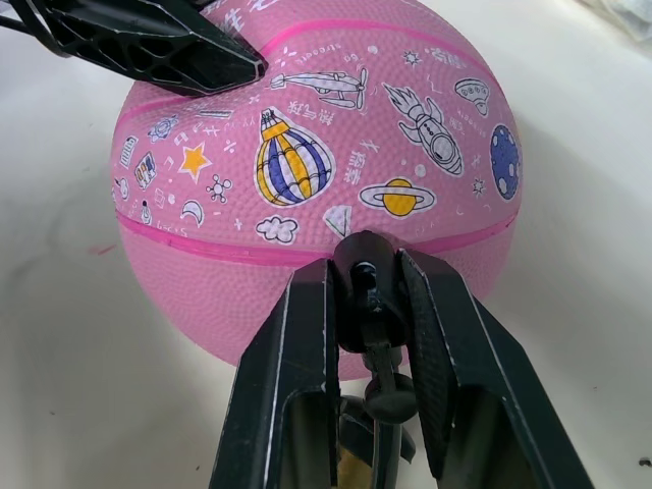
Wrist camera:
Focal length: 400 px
Question: Could you work out the distance between the spot at [448, 207] and the spot at [217, 79]?
(a) 3.1 inches
(b) 0.6 inches
(c) 1.0 inches
(d) 1.8 inches
Answer: a

Question: Please estimate how far the spot at [201, 25] lies from the spot at [490, 241].
(a) 6.5 inches
(b) 14.6 inches
(c) 4.3 inches
(d) 9.7 inches
Answer: c

Question: The spot at [217, 79] is how far from the camera?
(a) 1.1 inches
(b) 9.8 inches
(c) 4.7 inches
(d) 2.2 inches
Answer: c

Question: How far does the camera sit from the spot at [448, 207]?
(a) 3.0 inches
(b) 4.4 inches
Answer: b

Question: Please report the distance between the lens and the spot at [510, 131].
(a) 3.0 inches
(b) 5.4 inches
Answer: b

Question: How much farther from the camera is the spot at [490, 241] than the spot at [284, 159]?
(a) 1.9 inches
(b) 0.9 inches
Answer: b

Question: I want to know how far the spot at [147, 164] is from the camera.
(a) 4.8 inches
(b) 8.1 inches
Answer: a

